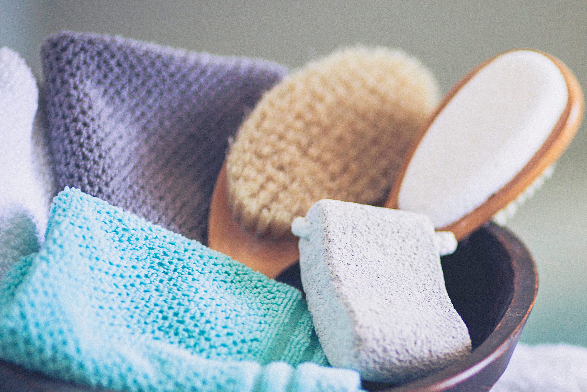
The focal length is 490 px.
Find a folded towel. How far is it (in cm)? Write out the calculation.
Pixel: (147, 121)
Endpoints: (43, 93), (226, 144)
Span in pixels = √((226 − 43)² + (144 − 93)²) = 190 px
True span ≈ 9.8 cm
Depth = focal length × true span / span in pixels = 490 × 9.8 / 190 = 25.3 cm
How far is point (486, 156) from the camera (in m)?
0.242
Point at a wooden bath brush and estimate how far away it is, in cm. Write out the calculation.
Pixel: (317, 150)
Endpoints: (211, 247), (415, 60)
Span in pixels = √((415 − 211)² + (247 − 60)²) = 277 px
True span ≈ 15.3 cm
Depth = focal length × true span / span in pixels = 490 × 15.3 / 277 = 27.1 cm
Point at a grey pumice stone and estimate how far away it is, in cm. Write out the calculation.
Pixel: (378, 291)
Endpoints: (320, 201), (431, 373)
Span in pixels = √((431 − 320)² + (373 − 201)²) = 205 px
True span ≈ 8.1 cm
Depth = focal length × true span / span in pixels = 490 × 8.1 / 205 = 19.4 cm
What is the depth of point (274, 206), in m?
0.245
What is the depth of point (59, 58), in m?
0.238
